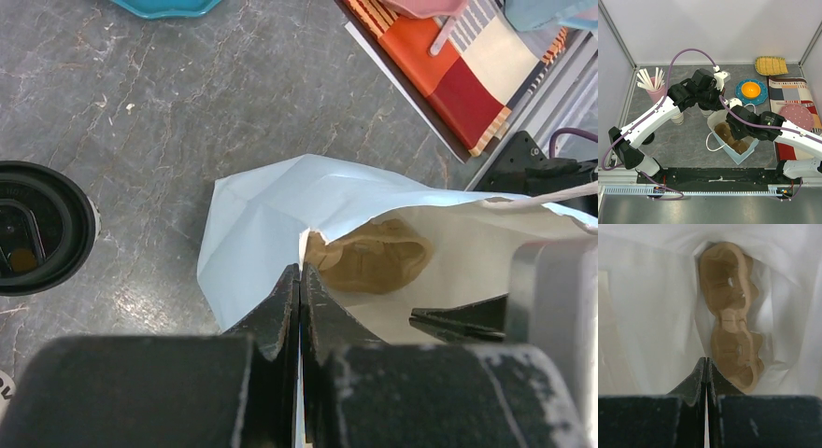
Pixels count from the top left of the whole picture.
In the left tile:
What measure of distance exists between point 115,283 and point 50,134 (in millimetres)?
153

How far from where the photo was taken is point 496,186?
1.561 feet

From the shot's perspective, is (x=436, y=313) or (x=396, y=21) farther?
(x=396, y=21)

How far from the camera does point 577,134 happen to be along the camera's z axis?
0.550 meters

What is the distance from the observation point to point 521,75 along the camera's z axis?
51.0cm

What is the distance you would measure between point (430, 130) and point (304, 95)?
0.174 metres

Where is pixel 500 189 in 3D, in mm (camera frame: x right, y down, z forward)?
(253, -47, 470)

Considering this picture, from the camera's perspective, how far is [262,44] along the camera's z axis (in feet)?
1.297

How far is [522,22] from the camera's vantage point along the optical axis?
1.598ft

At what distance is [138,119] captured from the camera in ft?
1.178

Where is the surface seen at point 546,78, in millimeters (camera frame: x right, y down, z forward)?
(353, -215, 528)

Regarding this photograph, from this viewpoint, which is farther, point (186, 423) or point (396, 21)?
point (396, 21)

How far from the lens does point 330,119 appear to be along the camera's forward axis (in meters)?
0.425

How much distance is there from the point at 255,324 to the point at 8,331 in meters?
0.364

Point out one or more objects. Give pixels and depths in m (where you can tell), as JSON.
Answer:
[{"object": "bag", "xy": [262, 206]}, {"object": "takeout coffee", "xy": [37, 228], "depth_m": 0.233}]

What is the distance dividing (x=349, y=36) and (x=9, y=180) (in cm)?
36.7

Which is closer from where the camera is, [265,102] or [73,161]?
[73,161]

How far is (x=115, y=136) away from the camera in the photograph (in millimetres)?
353
